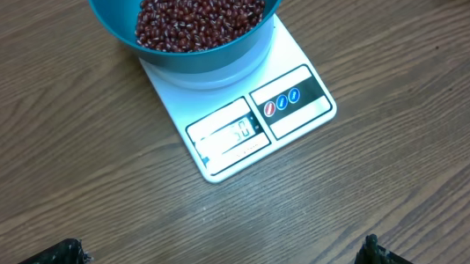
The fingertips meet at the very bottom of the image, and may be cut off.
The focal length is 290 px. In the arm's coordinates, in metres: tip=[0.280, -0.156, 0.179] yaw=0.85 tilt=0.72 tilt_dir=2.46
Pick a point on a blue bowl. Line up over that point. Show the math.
Blue bowl: pixel (115, 8)
Going straight down, the gripper lands at: (228, 241)
Gap right in the image ≈ -0.102 m
Gap up in the image ≈ 0.202 m
Image right, in the arm's axes = (cos(yaw), sin(yaw)) = (cos(0.85), sin(0.85)) = (0.660, 0.751)
Image up, in the arm's axes = (-sin(yaw), cos(yaw)) = (-0.751, 0.660)
Move = gap right · image right + gap up · image up = -0.102 · (0.660, 0.751) + 0.202 · (-0.751, 0.660) = (-0.219, 0.057) m
New position = tip + move = (0.280, -0.156) + (-0.219, 0.057) = (0.061, -0.099) m
Distance to move = √((-0.219)² + 0.057²) = 0.226 m
Lined up before the move (within 0.02 m)? 0.226 ≥ 0.02, so no
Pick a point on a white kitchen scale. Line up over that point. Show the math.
White kitchen scale: pixel (245, 106)
Going straight down, the gripper lands at: (228, 241)
Gap right in the image ≈ 0.016 m
Gap up in the image ≈ 0.129 m
Image right, in the arm's axes = (cos(yaw), sin(yaw)) = (cos(0.85), sin(0.85)) = (0.660, 0.751)
Image up, in the arm's axes = (-sin(yaw), cos(yaw)) = (-0.751, 0.660)
Move = gap right · image right + gap up · image up = 0.016 · (0.660, 0.751) + 0.129 · (-0.751, 0.660) = (-0.086, 0.097) m
New position = tip + move = (0.280, -0.156) + (-0.086, 0.097) = (0.194, -0.059) m
Distance to move = √((-0.086)² + 0.097²) = 0.130 m
Lined up before the move (within 0.02 m)? 0.130 ≥ 0.02, so no
